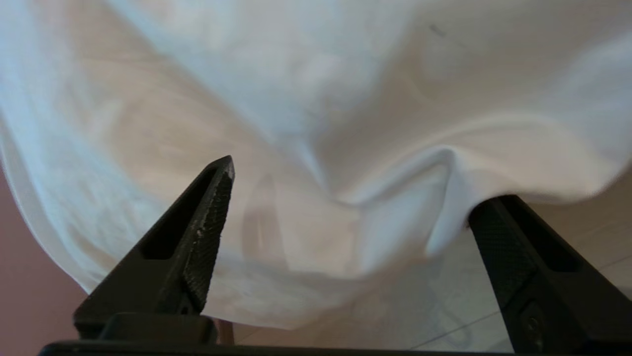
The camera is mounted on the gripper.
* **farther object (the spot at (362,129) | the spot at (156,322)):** The spot at (362,129).
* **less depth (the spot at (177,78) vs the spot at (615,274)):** The spot at (177,78).
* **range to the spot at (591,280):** 7.2 centimetres.
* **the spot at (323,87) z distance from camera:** 11.3 centimetres.
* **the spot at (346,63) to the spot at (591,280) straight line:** 9.0 centimetres.
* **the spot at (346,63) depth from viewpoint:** 11.0 centimetres.
